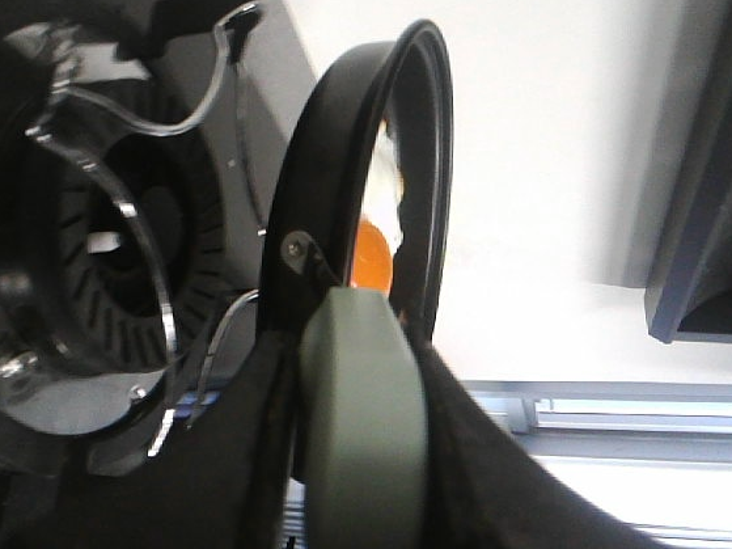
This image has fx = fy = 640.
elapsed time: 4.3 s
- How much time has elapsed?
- 4.3 s
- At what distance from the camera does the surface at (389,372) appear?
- 94mm from the camera.
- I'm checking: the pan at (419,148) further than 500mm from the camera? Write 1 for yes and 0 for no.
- 0
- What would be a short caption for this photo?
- Wrist view of a pan tilted beside a stove burner
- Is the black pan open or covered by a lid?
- The pan is open, with no lid on it.
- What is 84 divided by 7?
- 12
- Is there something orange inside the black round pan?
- Yes, there is something orange inside the pan.
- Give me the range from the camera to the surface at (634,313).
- I'd estimate 895mm.
